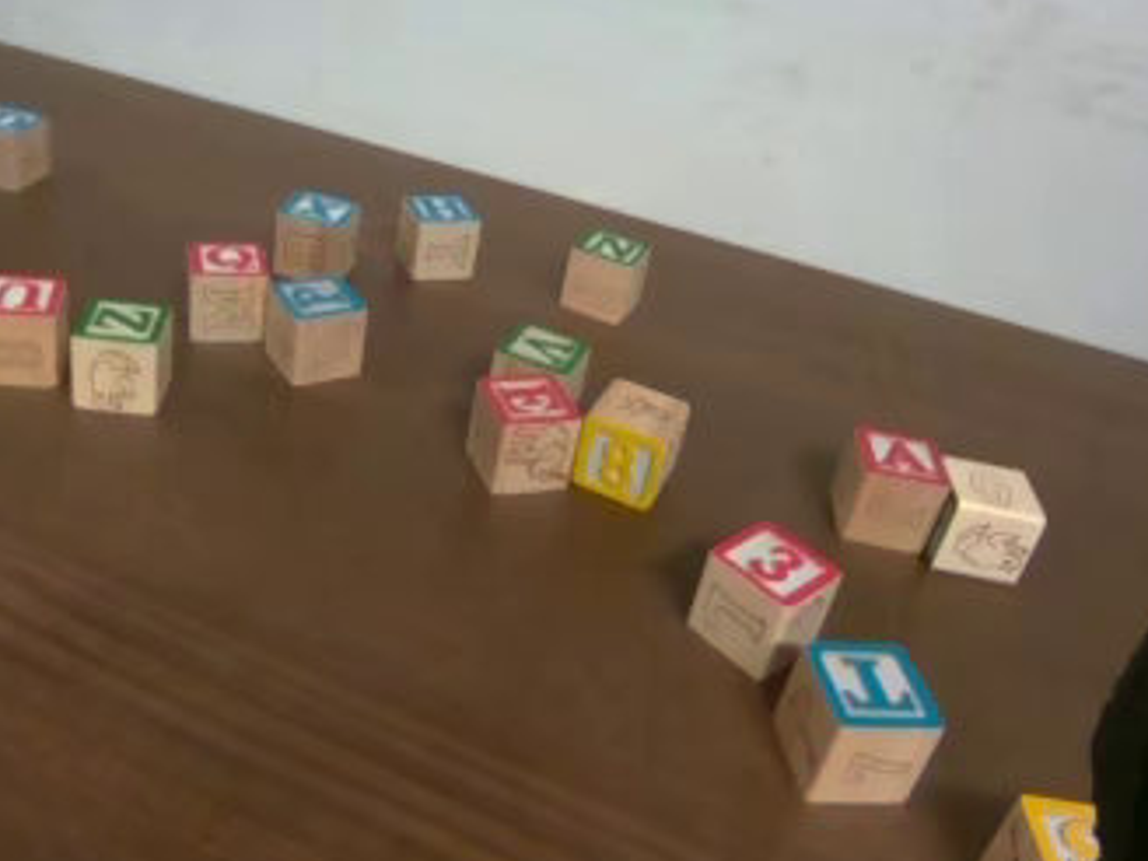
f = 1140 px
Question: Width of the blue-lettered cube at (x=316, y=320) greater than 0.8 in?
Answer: Yes.

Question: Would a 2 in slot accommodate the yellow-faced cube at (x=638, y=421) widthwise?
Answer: Yes.

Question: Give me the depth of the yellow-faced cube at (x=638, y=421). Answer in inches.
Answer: About 15.8 in.

